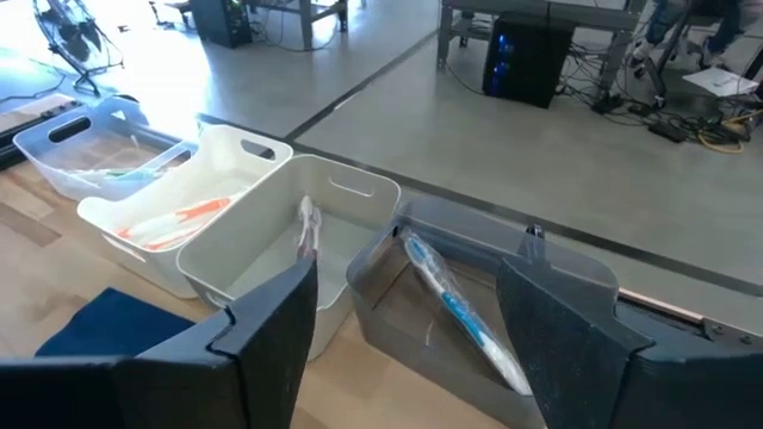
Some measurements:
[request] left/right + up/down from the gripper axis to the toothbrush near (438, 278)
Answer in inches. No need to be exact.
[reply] It's 2 in to the right and 5 in down in the gripper's frame.
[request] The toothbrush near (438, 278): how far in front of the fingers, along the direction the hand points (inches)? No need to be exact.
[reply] Close to 9 in.
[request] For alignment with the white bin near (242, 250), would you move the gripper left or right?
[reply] Hmm, left.
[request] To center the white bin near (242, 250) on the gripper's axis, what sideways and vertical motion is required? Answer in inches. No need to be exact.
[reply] The sideways and vertical offset from the gripper's axis to the white bin near (242, 250) is 6 in to the left and 5 in down.
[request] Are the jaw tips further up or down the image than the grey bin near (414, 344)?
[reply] In the image, the jaw tips appear further up.
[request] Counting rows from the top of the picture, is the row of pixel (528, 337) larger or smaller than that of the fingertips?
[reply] The row number is larger for pixel (528, 337).
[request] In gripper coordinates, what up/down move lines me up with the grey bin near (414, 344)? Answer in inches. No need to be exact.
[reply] The TCP, moving up or down in the gripper's own frame to center on the grey bin near (414, 344), needs to go 6 in down.
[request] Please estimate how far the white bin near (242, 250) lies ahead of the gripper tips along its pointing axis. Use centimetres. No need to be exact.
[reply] The white bin near (242, 250): 27 cm.
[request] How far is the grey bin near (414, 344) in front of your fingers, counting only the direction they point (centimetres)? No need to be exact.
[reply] About 16 cm along the axis.
